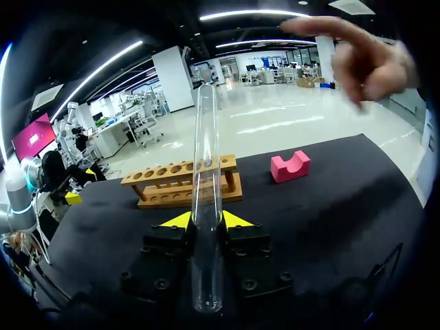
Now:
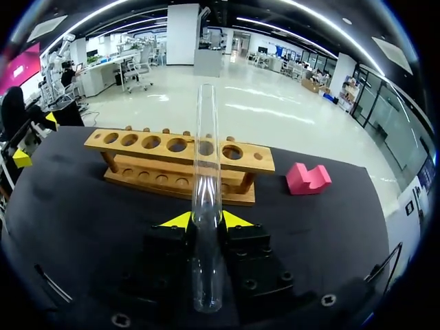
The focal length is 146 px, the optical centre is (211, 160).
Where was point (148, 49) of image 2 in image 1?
[148, 102]
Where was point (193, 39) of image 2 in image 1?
[186, 81]
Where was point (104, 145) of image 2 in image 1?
[134, 180]
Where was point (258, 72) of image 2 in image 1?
[255, 90]
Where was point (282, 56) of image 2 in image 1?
[270, 66]
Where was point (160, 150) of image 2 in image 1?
[168, 174]
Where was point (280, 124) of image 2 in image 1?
[290, 131]
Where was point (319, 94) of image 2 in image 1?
[316, 87]
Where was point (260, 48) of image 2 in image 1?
[248, 67]
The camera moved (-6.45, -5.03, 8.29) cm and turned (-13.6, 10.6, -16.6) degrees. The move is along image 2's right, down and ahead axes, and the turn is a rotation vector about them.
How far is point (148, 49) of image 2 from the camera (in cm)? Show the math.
Same point in image 1: (148, 102)
Lens distortion: too large to triangulate
Depth by eye ≈ 220.1 cm
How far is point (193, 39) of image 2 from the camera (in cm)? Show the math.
Same point in image 1: (186, 81)
Lens distortion: too large to triangulate
Depth by eye ≈ 335.0 cm
